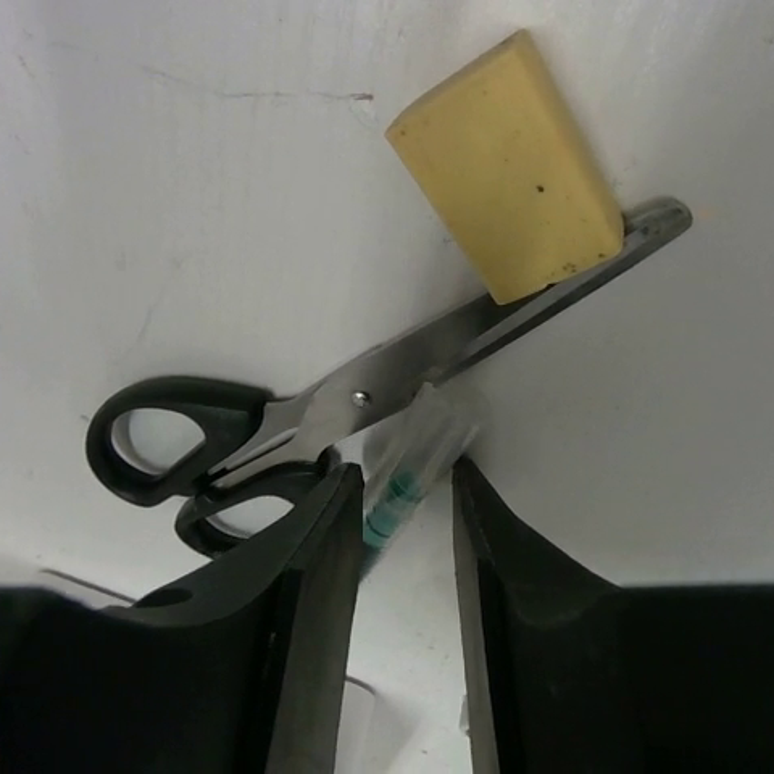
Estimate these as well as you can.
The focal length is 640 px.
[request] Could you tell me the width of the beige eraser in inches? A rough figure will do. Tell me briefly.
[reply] roughly 1 inch
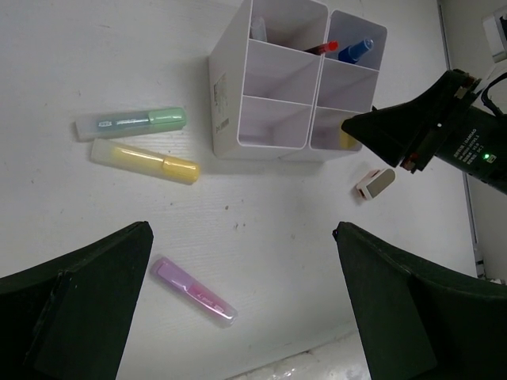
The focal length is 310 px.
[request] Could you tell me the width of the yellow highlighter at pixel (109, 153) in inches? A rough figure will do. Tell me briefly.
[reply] roughly 1 inch
